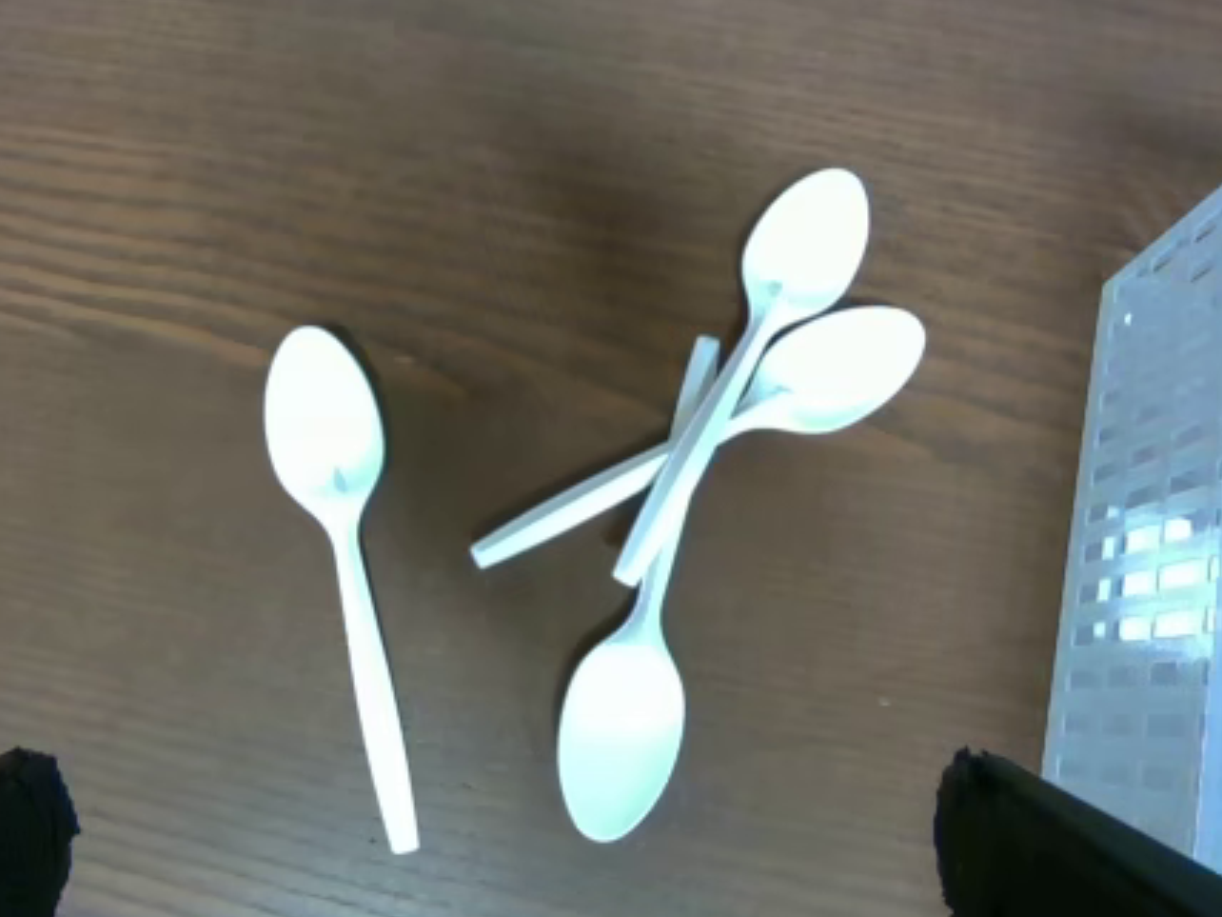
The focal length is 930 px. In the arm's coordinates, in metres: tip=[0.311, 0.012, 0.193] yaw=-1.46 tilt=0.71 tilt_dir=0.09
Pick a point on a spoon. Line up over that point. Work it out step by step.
Spoon: pixel (324, 427)
Spot straight below the gripper: (471, 748)
Offset right in the image ≈ -0.049 m
Offset up in the image ≈ 0.100 m
Image right, in the arm's axes = (cos(yaw), sin(yaw)) = (cos(-1.46), sin(-1.46)) = (0.111, -0.994)
Image up, in the arm's axes = (-sin(yaw), cos(yaw)) = (0.994, 0.111)
Move = offset right · image right + offset up · image up = -0.049 · (0.111, -0.994) + 0.100 · (0.994, 0.111) = (0.094, 0.060) m
Target = tip + move = (0.311, 0.012) + (0.094, 0.060) = (0.405, 0.072) m
Distance to move = √(0.094² + 0.060²) = 0.112 m
Lined up before the move (within 0.02 m)? 0.112 ≥ 0.02, so no
